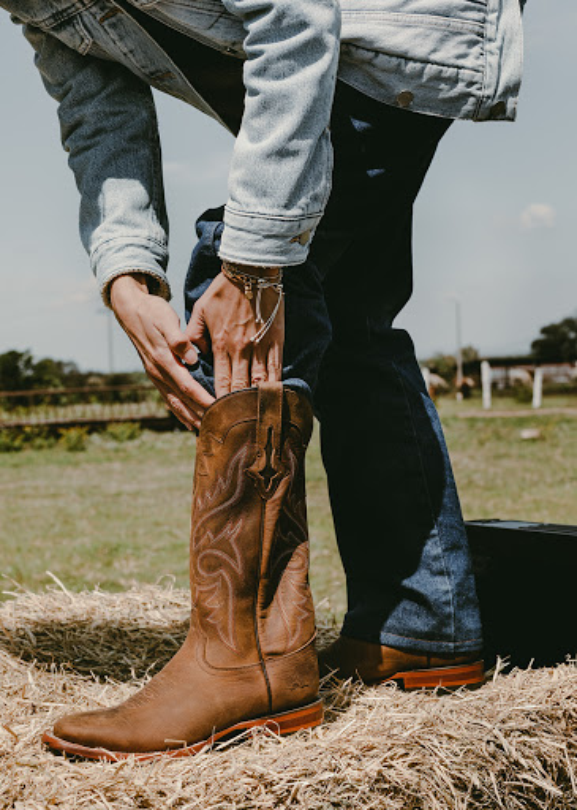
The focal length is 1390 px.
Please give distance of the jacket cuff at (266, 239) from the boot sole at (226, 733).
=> 0.52 m
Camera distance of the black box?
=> 1.84 m
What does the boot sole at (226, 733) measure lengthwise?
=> 0.29 m
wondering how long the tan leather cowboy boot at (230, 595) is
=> 0.40 m
